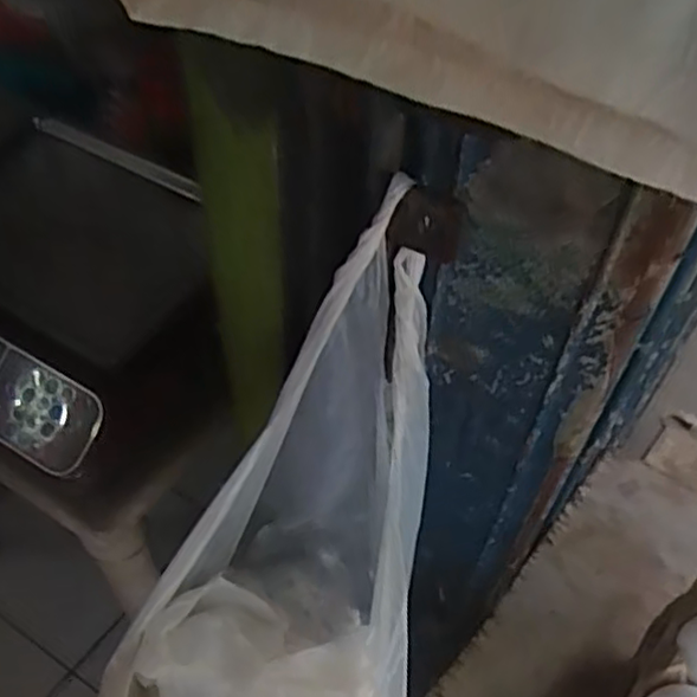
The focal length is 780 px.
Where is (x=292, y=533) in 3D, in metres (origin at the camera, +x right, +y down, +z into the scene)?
(-0.037, 0.122, 0.490)

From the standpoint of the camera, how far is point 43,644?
1.30m

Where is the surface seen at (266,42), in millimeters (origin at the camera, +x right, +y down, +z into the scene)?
(-17, -59, 178)

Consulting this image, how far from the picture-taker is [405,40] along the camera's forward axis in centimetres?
16.1

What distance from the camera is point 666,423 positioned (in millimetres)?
1770

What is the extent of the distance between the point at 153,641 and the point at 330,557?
151mm

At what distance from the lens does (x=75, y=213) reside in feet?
3.12

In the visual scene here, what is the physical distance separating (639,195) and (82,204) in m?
0.78

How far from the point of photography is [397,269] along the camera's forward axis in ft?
1.05

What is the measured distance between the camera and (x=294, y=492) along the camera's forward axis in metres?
0.47

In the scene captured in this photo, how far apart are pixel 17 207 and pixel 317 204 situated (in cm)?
56.7

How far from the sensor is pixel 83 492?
69.3 centimetres

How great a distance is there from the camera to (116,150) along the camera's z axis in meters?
0.88

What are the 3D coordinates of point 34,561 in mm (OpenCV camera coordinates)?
(-566, 386, 1326)

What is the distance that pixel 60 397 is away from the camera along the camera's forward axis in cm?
71.5

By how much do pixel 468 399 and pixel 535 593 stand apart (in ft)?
0.76
